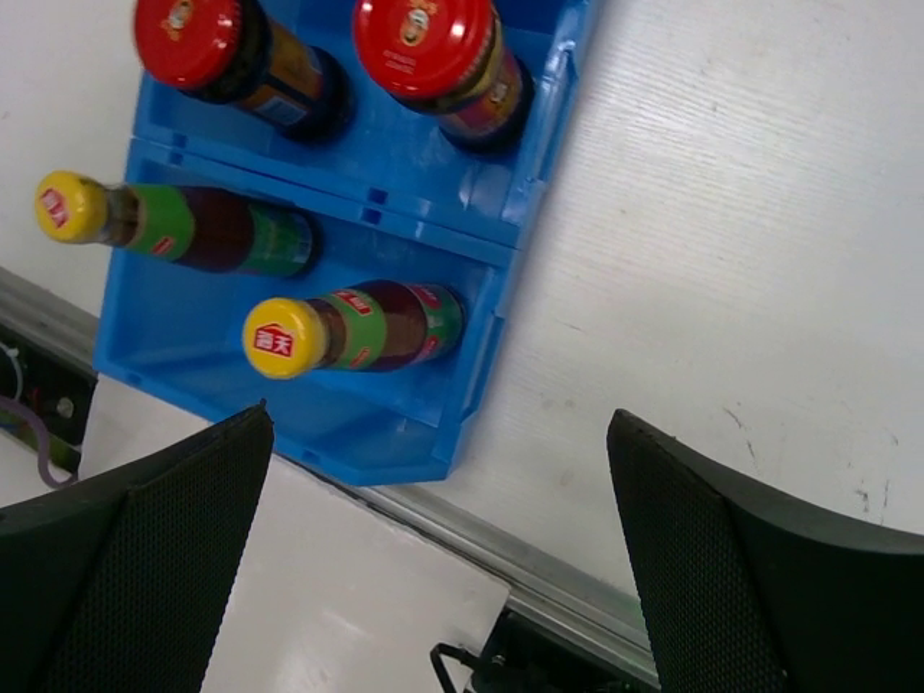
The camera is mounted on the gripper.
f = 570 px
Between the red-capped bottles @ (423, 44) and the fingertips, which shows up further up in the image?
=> The red-capped bottles @ (423, 44).
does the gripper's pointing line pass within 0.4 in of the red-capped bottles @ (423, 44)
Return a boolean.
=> False
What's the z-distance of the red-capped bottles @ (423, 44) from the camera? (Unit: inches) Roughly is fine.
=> ~10 in.
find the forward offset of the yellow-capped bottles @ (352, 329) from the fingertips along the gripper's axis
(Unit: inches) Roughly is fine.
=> ~4 in.
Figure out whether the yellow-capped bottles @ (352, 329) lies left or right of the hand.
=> Left.
